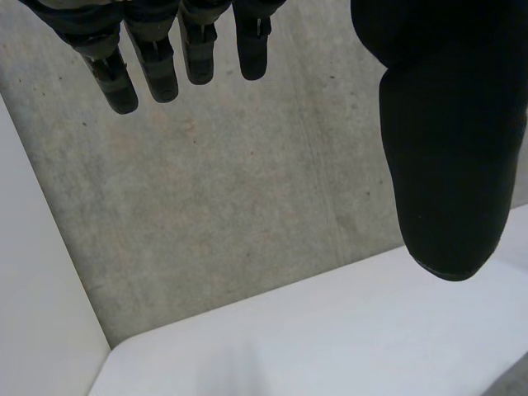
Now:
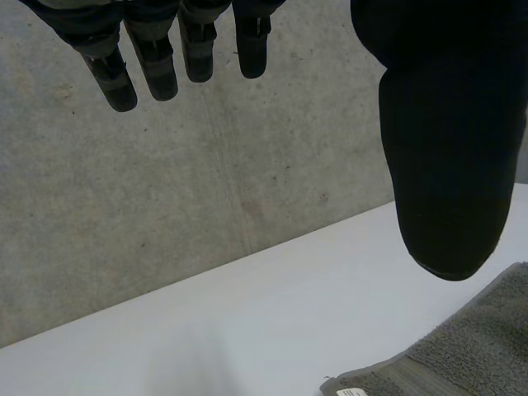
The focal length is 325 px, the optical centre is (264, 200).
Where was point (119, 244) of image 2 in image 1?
[228, 253]
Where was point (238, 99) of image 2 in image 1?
[334, 120]
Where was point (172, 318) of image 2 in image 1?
[276, 322]
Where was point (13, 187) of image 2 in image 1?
[149, 205]
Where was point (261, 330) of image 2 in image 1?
[362, 341]
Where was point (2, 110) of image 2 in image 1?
[143, 143]
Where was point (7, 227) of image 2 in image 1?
[145, 237]
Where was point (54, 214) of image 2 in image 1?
[179, 226]
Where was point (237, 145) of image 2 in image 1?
[332, 163]
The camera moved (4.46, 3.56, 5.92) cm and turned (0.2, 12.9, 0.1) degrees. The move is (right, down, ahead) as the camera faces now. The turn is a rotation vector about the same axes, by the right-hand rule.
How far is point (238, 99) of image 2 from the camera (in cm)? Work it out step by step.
In image 1: (334, 120)
Lens distortion: small
Corrected for the turn = (334, 120) rotated by (-0.2, -12.9, -0.1) degrees = (260, 123)
Disparity in y = 123 - 99 = 24 px
Pixels from centre = 123 - 200 = -77 px
Depth = (focal length × move down - pixels from centre × move ahead) / disparity = (325 × 3.56 - (-77) × 5.92) / 24 = (1157 - (-455.84)) / 24 = 1612.84 / 24 = 67.2 cm
